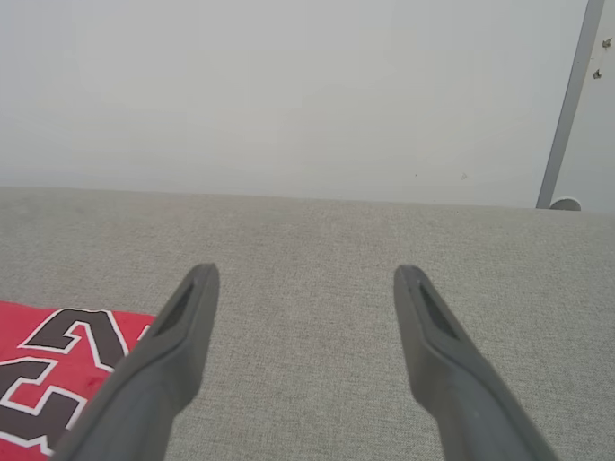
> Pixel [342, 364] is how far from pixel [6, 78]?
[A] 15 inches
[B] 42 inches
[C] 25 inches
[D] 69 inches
[C] 25 inches
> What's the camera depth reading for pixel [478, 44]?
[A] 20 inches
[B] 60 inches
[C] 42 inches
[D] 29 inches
[A] 20 inches
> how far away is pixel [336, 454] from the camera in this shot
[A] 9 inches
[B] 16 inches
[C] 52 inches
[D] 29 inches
[A] 9 inches
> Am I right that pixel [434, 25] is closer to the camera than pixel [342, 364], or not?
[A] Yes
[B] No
[B] No
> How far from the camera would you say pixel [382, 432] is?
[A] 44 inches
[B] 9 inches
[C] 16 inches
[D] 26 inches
[B] 9 inches
